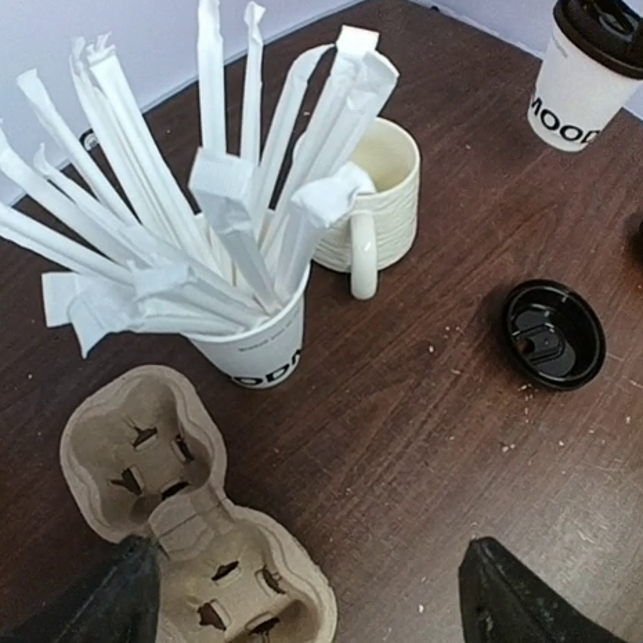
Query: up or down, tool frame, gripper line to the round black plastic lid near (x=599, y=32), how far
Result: 0.171m up.
